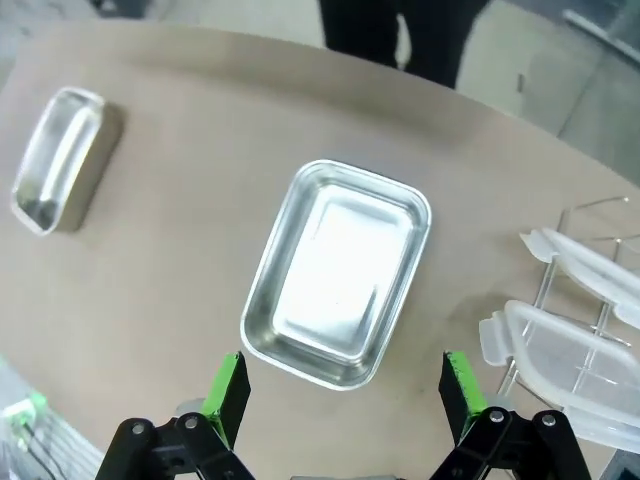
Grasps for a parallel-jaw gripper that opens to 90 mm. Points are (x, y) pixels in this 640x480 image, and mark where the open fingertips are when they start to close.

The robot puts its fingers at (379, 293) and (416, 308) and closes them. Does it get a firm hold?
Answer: Yes

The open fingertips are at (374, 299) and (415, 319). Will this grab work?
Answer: Yes

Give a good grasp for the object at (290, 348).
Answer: [[246, 271], [300, 262]]

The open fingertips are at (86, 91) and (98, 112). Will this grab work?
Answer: No

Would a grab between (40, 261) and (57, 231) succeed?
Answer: No

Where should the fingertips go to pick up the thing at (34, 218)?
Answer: [[84, 119], [99, 83]]

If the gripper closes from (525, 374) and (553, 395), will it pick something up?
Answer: No

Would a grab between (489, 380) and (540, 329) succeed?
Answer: Yes

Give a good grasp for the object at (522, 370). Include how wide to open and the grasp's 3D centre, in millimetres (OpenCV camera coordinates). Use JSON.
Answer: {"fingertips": [[523, 400], [555, 369]], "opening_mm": 38, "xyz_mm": [180, 112, 244]}

